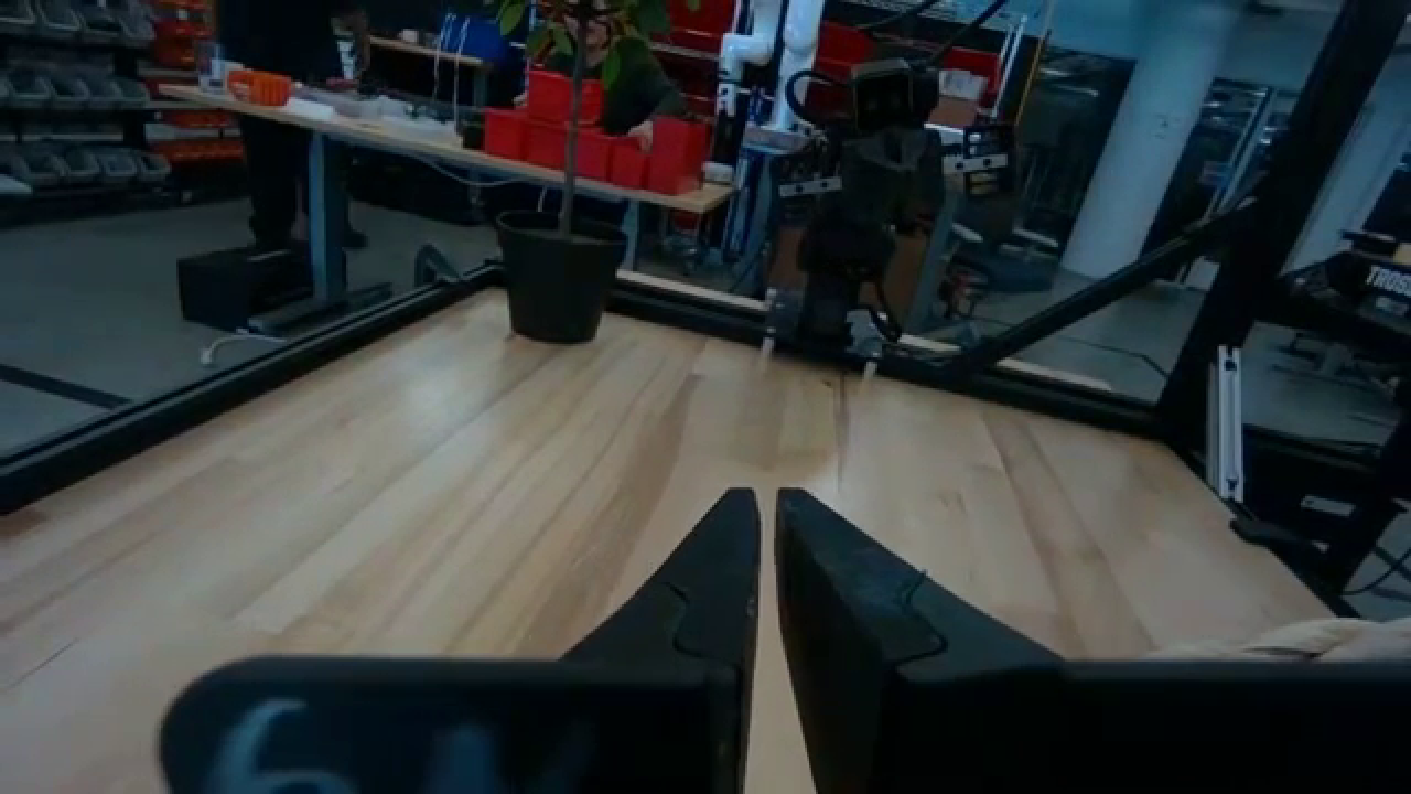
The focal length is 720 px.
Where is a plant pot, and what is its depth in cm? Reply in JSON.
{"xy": [561, 267], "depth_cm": 62.3}
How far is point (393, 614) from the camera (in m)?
0.32
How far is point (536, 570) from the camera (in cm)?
36.1
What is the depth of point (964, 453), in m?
0.60
